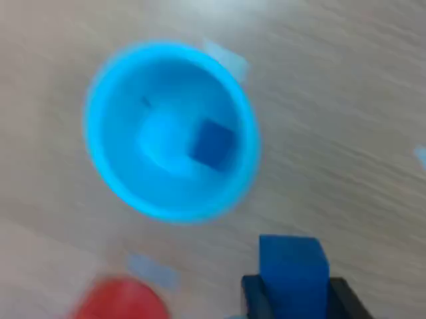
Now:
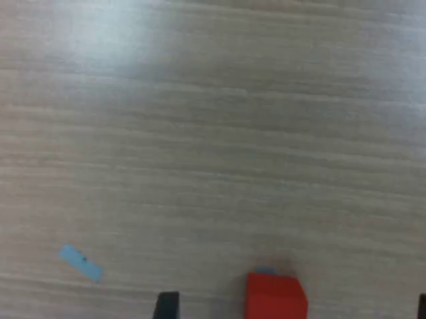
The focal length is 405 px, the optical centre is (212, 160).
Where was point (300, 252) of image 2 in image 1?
out of view
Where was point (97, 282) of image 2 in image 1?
out of view
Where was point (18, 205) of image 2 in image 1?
[404, 110]
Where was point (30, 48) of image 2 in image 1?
out of view
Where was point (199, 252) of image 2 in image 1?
out of view
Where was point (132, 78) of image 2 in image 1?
out of view
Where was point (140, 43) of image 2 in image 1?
out of view
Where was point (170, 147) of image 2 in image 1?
out of view
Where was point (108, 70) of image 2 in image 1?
out of view
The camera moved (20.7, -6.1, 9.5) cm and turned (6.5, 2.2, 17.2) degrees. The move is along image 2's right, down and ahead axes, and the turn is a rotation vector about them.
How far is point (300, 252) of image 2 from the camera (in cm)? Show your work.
In image 1: out of view, so can't triangulate
Estimated depth: about 20.1 cm
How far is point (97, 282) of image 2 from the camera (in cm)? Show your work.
In image 1: out of view, so can't triangulate
Estimated depth: about 20.6 cm
